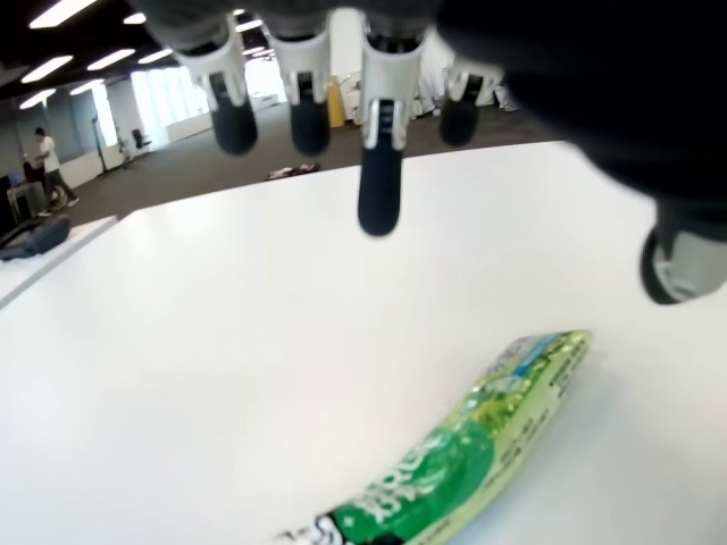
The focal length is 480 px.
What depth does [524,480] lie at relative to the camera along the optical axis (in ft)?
0.467

